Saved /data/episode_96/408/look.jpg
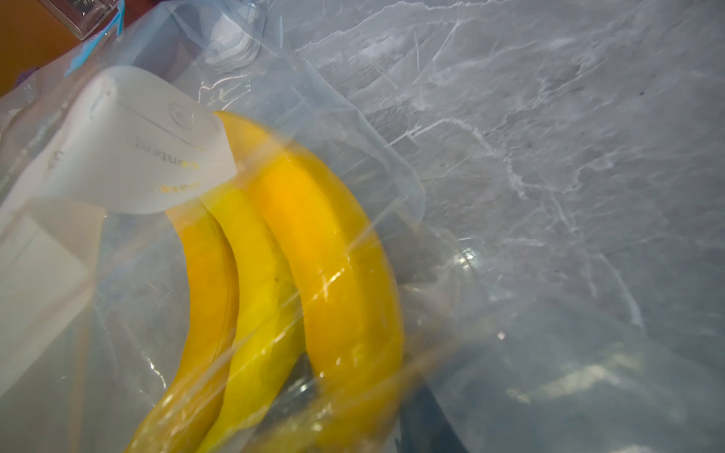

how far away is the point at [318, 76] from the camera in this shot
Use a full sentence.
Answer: Along the camera's viewing axis, the point at [318, 76] is 0.201 m out.
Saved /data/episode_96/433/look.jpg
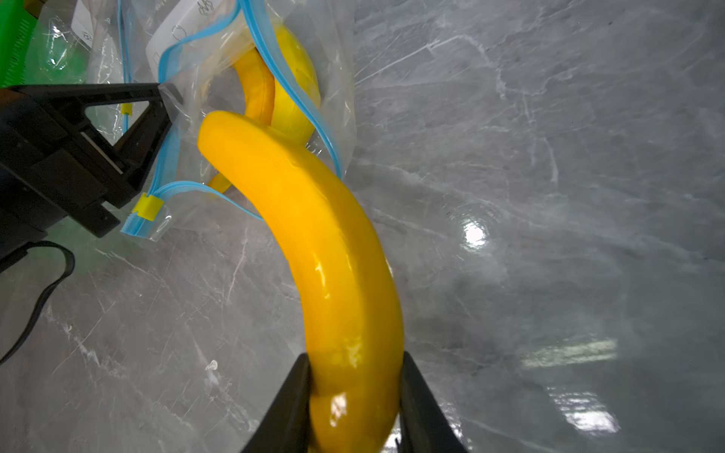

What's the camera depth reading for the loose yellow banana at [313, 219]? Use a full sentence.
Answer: From the viewpoint of this photo, the loose yellow banana at [313, 219] is 0.088 m away.
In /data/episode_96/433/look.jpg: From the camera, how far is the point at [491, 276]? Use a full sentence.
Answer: From where the picture was taken, the point at [491, 276] is about 0.148 m away.
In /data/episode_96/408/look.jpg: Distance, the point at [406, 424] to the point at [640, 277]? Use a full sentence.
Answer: The estimated distance from the point at [640, 277] to the point at [406, 424] is 0.108 m.
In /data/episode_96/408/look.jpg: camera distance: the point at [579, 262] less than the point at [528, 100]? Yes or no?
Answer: Yes
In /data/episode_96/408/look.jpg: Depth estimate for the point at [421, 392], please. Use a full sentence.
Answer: The z-distance from the camera to the point at [421, 392] is 0.072 m.
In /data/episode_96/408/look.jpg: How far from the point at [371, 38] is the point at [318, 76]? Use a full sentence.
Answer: Going straight from the point at [318, 76] to the point at [371, 38] covers 0.048 m.
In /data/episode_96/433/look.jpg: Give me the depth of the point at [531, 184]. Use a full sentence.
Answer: By my estimate, the point at [531, 184] is 0.149 m from the camera.
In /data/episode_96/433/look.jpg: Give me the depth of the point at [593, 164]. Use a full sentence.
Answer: The depth of the point at [593, 164] is 0.139 m.
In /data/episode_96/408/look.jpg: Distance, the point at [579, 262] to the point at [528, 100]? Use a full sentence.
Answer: The distance of the point at [579, 262] from the point at [528, 100] is about 0.080 m.
